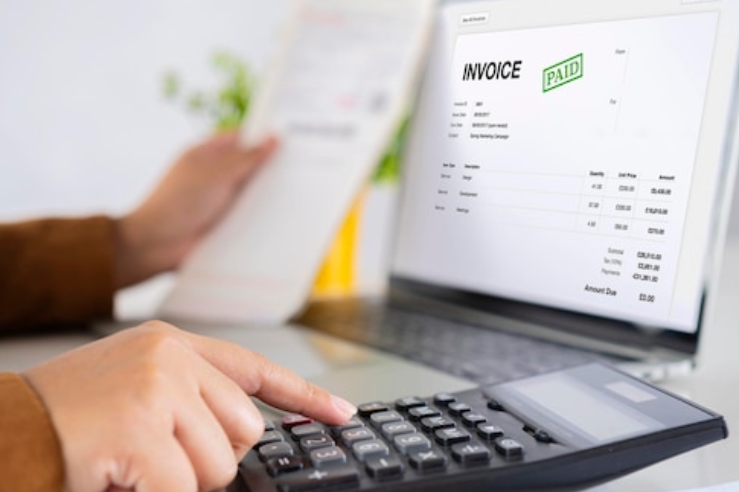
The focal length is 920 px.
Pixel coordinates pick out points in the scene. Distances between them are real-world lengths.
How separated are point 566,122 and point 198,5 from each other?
59.7 inches

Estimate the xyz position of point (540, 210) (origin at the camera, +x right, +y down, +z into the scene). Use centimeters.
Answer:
(11, -2, 58)

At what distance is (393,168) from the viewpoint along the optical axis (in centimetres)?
106

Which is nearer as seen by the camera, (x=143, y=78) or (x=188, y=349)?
(x=188, y=349)

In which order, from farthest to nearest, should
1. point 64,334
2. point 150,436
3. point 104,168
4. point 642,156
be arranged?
point 104,168, point 64,334, point 642,156, point 150,436

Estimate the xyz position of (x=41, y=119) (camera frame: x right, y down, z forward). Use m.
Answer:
(-0.65, -0.25, 1.81)

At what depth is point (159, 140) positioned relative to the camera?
1.96m

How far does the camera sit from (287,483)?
1.25ft

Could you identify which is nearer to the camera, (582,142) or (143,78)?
(582,142)

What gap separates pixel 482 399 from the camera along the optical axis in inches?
19.2

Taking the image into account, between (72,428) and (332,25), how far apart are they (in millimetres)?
650

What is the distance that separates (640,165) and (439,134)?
7.3 inches

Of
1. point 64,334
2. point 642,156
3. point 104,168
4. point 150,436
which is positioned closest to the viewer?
point 150,436

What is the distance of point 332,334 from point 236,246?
16 centimetres

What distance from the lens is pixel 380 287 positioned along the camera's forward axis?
1033mm

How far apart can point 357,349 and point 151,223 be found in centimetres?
28

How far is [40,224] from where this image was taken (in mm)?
819

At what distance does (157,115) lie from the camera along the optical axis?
195 cm

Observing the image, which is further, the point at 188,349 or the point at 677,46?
the point at 677,46

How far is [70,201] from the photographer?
186cm

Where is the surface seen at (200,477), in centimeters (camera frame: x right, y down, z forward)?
(-7, 10, 40)

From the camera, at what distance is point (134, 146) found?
6.32 feet

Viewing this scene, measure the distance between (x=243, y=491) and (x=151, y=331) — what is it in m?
0.08
